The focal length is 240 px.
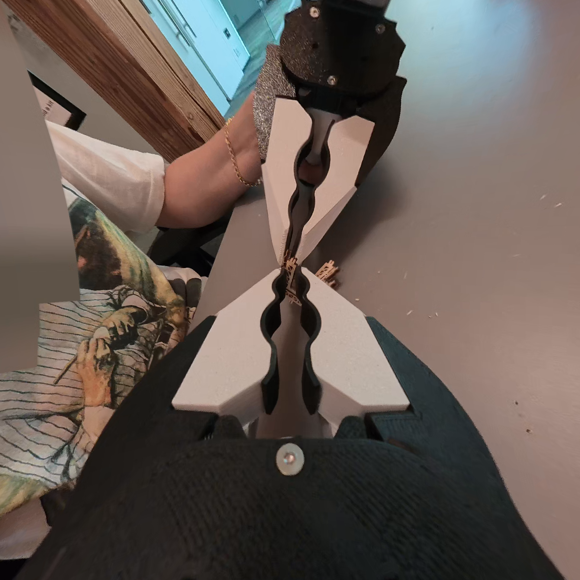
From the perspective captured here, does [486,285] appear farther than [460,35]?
No

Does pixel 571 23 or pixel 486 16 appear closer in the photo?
pixel 571 23

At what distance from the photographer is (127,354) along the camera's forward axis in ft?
0.860

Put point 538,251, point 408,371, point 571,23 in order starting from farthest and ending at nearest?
1. point 571,23
2. point 538,251
3. point 408,371

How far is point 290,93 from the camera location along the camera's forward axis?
5.82 inches

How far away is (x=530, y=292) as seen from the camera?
0.391 ft

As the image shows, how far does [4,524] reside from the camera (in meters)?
0.223

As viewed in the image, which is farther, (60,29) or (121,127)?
(121,127)

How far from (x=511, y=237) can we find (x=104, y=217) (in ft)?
1.267

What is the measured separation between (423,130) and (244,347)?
0.244 metres

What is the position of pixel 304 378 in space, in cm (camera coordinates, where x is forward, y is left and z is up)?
(7.8, -0.5, -2.8)

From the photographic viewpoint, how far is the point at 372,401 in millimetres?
65

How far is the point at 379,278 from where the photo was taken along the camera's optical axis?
16.6 cm

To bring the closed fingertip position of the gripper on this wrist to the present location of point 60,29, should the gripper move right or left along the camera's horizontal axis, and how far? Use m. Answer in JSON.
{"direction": "left", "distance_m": 0.502}

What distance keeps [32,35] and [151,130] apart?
108.43 inches

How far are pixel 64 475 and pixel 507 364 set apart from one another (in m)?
0.336

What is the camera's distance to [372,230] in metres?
0.189

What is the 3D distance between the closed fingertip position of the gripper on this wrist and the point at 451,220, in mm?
110

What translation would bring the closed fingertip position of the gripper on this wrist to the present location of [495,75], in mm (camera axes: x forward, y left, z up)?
(46, -168, 161)

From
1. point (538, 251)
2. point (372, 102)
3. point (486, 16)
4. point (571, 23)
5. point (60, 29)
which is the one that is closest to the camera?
point (538, 251)

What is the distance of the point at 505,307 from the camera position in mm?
122

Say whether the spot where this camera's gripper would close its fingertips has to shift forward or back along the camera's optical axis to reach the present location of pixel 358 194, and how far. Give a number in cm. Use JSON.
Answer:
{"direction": "forward", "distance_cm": 6.3}

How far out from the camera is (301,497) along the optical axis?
0.045 m

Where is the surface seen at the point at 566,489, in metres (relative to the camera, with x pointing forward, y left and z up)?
(0.087, -0.099, -0.071)

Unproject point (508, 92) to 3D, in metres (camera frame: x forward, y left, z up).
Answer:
(0.184, -0.165, 0.149)

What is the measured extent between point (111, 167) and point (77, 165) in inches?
1.33

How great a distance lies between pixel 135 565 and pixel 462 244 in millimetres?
183
